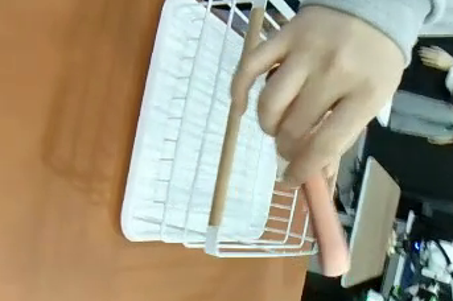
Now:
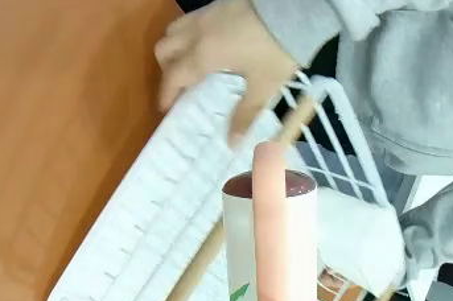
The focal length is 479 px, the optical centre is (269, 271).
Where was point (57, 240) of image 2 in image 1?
[115, 166]
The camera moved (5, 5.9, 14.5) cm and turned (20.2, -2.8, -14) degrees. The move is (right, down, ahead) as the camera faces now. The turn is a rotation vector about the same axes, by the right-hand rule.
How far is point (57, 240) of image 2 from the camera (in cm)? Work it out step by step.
Same point in image 1: (115, 166)
Lens distortion: too large to triangulate
Depth by eye ~ 39.6 cm
